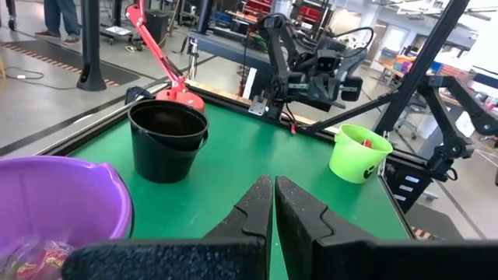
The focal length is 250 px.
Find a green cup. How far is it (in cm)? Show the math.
Pixel: (355, 159)
Opposite edges: (335, 143), (376, 165)
Apparent span = √((376 - 335)² + (165 - 143)²) = 47 px
Real span ≈ 11.7 cm
Distance = focal length × real span / apparent span = 250 × 11.7 / 47 = 62.2 cm
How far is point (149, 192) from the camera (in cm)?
44.9
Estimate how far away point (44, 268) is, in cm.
25.3
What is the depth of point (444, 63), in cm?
229.9
